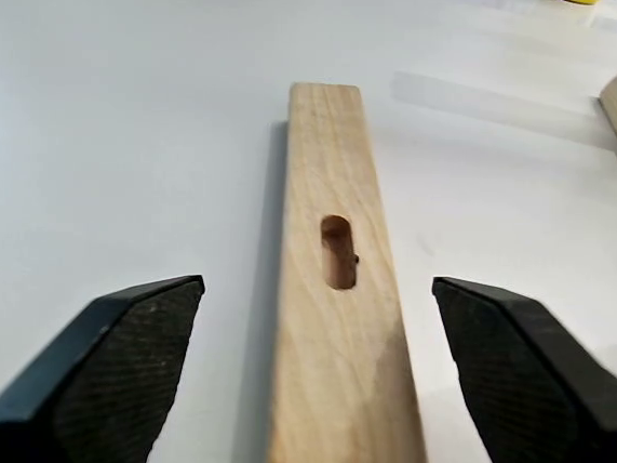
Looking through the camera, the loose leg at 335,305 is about 9 cm away.
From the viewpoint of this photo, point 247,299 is 11 cm away.
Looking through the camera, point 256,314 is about 11 cm away.
